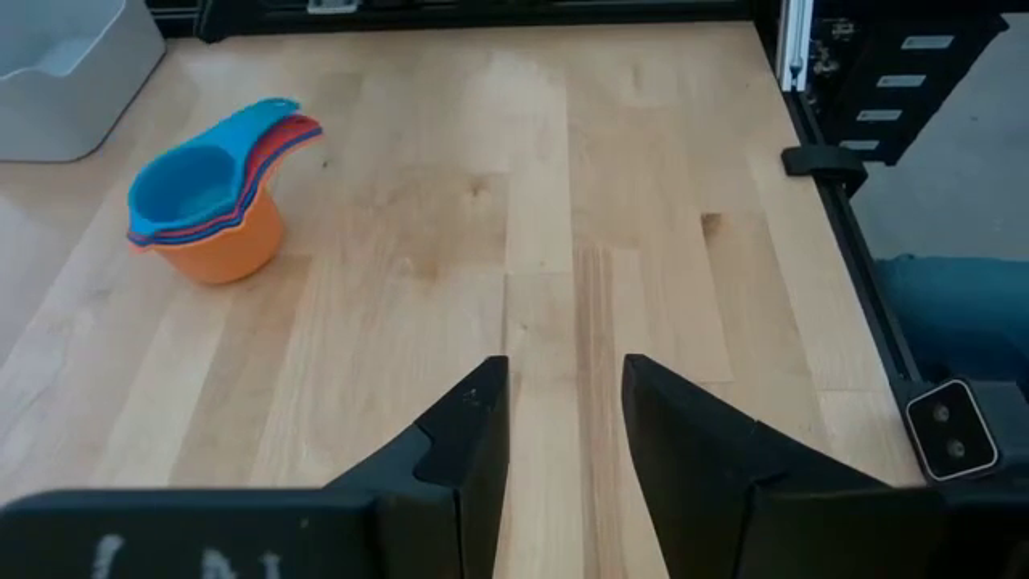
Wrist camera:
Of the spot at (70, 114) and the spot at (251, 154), the spot at (70, 114) is lower.
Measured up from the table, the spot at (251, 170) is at 6.2 cm.
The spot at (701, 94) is 0.0 cm above the table.
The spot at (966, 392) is 5.0 cm above the table.
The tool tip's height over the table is 19.2 cm.
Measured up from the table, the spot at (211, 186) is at 4.3 cm.
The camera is 29.5 cm above the table.
